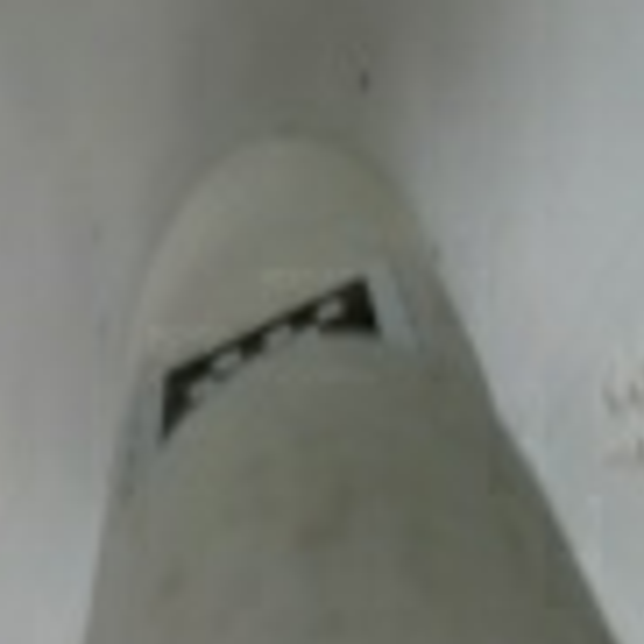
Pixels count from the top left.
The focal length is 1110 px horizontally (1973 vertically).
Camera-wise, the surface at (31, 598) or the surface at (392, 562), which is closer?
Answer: The surface at (392, 562).
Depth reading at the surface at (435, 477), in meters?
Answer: Around 0.066 metres.
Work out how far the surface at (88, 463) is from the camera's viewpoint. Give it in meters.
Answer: Around 0.136 metres.
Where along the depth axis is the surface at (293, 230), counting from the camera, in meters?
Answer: Around 0.121 metres.
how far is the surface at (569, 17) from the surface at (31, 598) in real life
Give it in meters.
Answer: Around 0.076 metres.
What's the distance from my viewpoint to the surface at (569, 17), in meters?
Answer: Around 0.136 metres.
